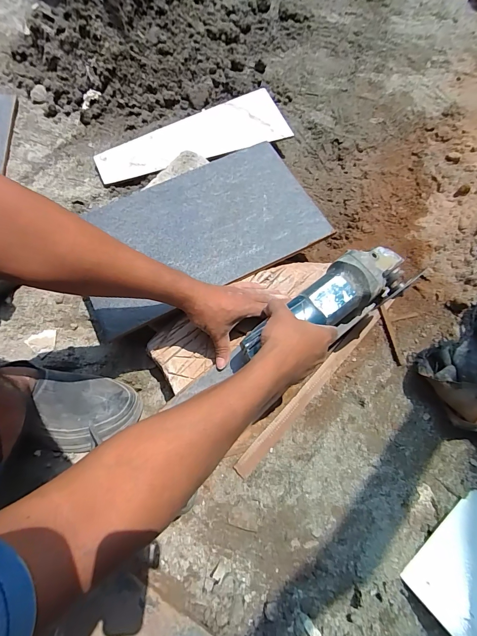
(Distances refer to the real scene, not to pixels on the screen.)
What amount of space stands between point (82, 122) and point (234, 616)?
0.96 m

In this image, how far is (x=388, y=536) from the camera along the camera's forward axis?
430 millimetres

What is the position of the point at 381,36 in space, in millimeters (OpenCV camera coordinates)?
(366, -720, 821)

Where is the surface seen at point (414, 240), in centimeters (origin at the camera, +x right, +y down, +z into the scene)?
(34.1, -15.0, 62.2)

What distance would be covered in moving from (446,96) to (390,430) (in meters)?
0.76

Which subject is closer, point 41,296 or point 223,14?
point 41,296

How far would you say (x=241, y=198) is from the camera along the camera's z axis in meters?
0.56

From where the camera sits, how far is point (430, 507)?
45.5 centimetres

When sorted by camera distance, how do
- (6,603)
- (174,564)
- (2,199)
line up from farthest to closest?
(174,564)
(2,199)
(6,603)

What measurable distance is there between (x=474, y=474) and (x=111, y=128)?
37.43 inches

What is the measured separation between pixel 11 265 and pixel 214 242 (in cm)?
29.6

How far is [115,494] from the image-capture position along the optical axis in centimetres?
23.4

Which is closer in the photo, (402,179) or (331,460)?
(331,460)

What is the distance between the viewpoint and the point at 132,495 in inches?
9.30

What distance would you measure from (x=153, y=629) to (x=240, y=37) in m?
1.17

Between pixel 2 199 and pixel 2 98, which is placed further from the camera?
pixel 2 98

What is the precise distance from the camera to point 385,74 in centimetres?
76.3

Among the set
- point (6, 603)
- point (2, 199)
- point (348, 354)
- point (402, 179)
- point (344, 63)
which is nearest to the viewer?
point (6, 603)

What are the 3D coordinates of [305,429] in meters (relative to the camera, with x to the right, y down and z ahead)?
(0.106, 0.178, 0.514)

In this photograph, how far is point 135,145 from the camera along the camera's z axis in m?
0.68

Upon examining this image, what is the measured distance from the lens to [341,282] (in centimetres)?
43.0

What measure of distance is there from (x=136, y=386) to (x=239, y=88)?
716 mm

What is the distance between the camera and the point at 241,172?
1.877ft
